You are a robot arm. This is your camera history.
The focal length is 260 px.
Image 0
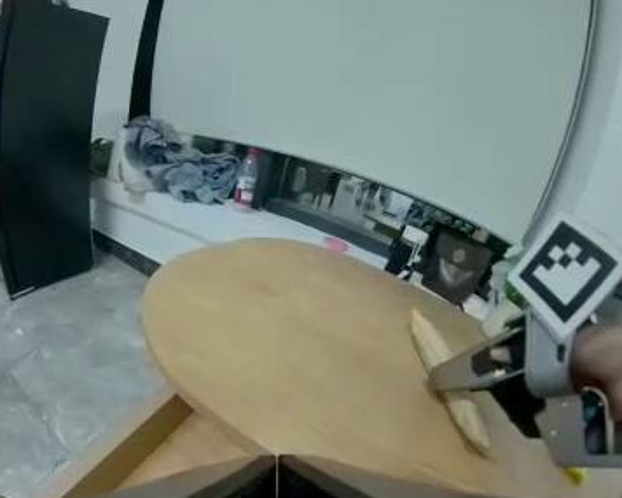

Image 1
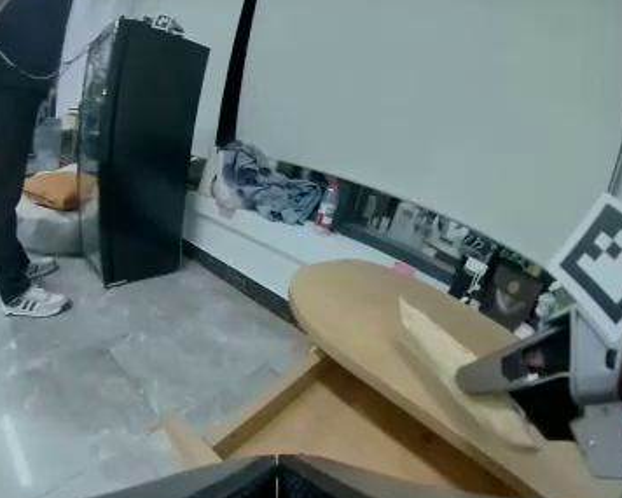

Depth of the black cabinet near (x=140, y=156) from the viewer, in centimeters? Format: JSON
{"result_cm": 93.0}

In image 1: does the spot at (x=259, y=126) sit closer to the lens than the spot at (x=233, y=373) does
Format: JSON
{"result": false}

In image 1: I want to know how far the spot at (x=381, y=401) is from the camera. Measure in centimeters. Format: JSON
{"result_cm": 35.2}

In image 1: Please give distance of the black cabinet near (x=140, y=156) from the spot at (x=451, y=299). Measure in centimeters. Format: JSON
{"result_cm": 116.1}

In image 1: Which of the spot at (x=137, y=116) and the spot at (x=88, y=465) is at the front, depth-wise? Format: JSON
{"result": "spot at (x=88, y=465)"}

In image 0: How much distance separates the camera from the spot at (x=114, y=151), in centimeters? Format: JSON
{"result_cm": 98.1}

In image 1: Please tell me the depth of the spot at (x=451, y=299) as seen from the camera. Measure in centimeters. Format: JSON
{"result_cm": 63.3}

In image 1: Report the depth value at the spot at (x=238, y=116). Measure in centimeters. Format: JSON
{"result_cm": 153.5}

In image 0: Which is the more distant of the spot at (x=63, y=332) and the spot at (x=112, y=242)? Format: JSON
{"result": "spot at (x=112, y=242)"}

